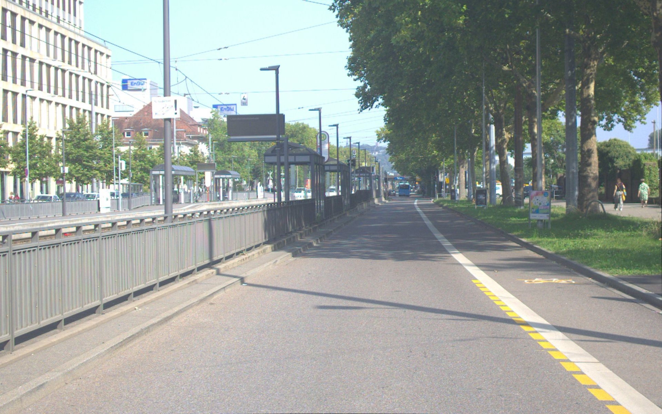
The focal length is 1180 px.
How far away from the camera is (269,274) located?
69.1 feet

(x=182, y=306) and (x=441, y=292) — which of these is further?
(x=441, y=292)

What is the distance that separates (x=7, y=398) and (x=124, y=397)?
102cm

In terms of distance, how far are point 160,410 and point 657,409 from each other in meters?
3.60

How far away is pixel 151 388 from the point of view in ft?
30.4

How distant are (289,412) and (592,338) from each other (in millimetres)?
5470

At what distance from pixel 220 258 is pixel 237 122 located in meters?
15.0

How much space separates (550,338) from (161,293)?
526 centimetres

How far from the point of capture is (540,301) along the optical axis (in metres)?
17.1

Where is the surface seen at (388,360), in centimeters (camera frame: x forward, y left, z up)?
(1090, -55, -145)

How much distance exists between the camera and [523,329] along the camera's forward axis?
44.8 ft

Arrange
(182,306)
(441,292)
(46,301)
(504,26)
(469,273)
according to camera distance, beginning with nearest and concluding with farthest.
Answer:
1. (46,301)
2. (182,306)
3. (441,292)
4. (469,273)
5. (504,26)

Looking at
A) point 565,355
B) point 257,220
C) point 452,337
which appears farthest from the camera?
point 257,220

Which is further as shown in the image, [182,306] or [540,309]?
[540,309]

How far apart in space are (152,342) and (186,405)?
3.21 m

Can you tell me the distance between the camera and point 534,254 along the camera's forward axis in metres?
27.8

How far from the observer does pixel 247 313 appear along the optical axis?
1498 cm

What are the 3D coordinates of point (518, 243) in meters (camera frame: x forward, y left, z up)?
(32.55, -5.23, -1.10)

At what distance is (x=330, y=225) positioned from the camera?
44006 millimetres

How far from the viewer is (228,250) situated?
20264 mm

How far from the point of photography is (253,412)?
27.1ft

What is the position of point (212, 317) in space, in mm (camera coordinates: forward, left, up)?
(14263, 1400, -1377)

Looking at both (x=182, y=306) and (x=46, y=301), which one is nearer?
(x=46, y=301)
